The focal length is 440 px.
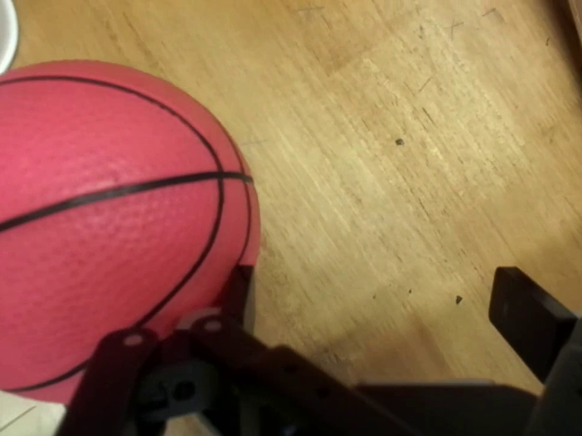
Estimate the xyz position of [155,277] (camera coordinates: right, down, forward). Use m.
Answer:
(-0.041, 0.018, 0.134)

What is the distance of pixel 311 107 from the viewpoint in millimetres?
242

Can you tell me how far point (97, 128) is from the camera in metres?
0.131

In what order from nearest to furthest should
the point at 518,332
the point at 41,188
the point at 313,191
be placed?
the point at 41,188, the point at 518,332, the point at 313,191

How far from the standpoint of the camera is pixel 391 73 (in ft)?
0.825

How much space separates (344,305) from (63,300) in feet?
0.463

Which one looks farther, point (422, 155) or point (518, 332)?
point (422, 155)

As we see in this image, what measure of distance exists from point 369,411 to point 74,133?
0.356ft

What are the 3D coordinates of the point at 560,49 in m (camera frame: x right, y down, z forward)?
(0.162, -0.102, 0.268)

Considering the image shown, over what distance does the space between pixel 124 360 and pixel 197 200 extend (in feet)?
0.184

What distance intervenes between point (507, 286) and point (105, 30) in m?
0.223

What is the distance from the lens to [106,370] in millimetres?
96

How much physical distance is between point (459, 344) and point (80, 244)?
0.639 ft

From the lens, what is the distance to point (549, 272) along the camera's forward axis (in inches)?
9.77

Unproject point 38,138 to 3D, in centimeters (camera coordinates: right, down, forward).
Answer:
(-7.1, -2.3, 12.6)

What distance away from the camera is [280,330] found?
0.736 ft

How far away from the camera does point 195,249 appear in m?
0.141

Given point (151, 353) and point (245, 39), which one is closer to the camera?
point (151, 353)

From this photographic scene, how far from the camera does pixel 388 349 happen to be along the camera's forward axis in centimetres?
23.1

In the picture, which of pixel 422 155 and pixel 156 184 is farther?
pixel 422 155

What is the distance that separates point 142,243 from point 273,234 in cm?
10.5

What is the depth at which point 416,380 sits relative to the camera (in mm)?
231

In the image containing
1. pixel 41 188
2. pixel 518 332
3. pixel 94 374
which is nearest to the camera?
pixel 94 374
